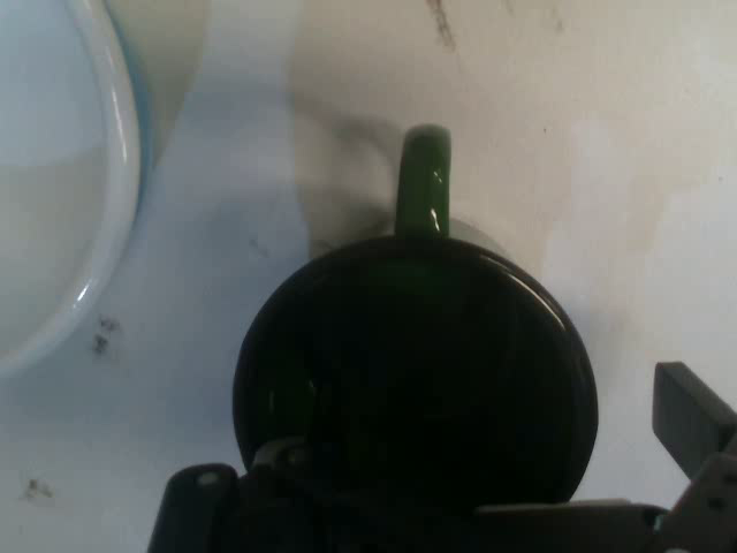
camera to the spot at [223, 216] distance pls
approx. 24.7 centimetres
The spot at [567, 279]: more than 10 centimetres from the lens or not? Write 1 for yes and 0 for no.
1
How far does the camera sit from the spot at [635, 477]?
approx. 26.1 centimetres
